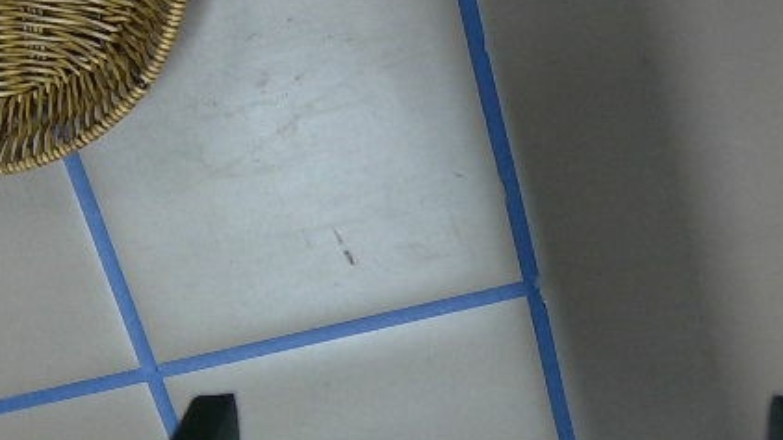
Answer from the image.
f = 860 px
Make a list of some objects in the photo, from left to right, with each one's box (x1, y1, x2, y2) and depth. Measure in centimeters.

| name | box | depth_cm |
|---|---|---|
| blue tape | [65, 152, 178, 434] | 48.4 |
| blue tape | [161, 282, 529, 377] | 50.7 |

